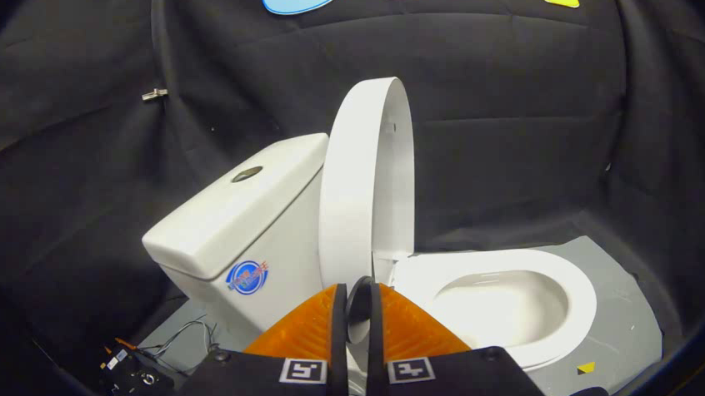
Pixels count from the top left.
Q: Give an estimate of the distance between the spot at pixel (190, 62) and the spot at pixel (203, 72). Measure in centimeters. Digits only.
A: 9.8
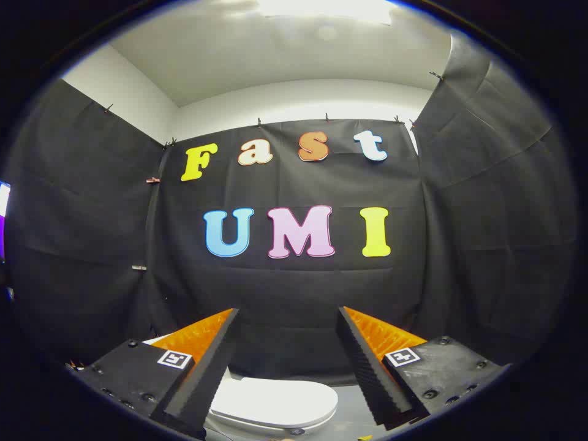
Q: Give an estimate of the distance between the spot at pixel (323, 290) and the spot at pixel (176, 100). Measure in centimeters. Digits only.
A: 392.1
